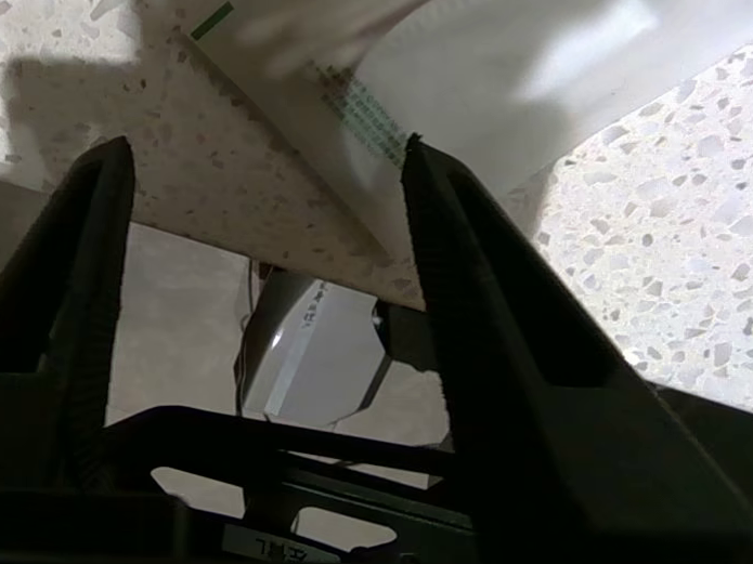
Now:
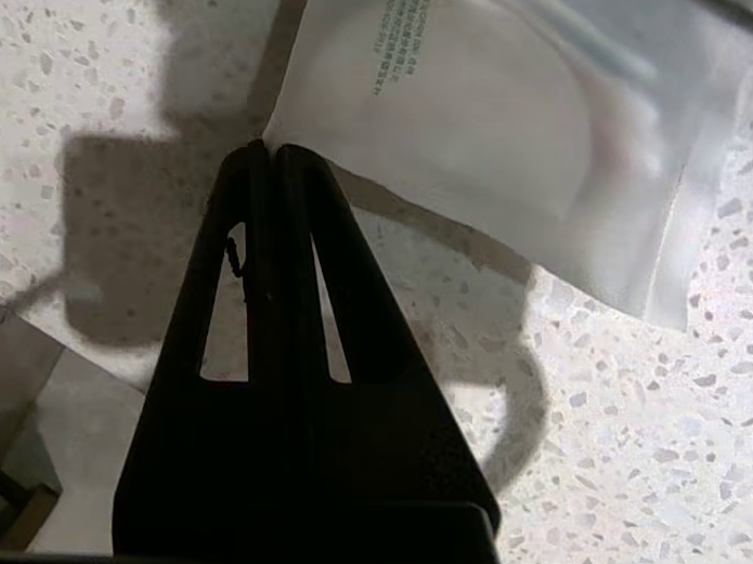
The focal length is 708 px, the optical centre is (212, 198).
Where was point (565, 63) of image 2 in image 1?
out of view
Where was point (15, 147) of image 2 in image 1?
out of view
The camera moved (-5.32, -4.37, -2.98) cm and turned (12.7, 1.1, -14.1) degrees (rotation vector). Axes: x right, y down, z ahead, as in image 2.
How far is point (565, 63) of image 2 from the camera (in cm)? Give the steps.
Same point in image 1: out of view, so can't triangulate
Depth by eye ≈ 14.6 cm
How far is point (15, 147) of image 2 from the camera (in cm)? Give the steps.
Same point in image 1: out of view, so can't triangulate
Depth by eye ≈ 18.7 cm
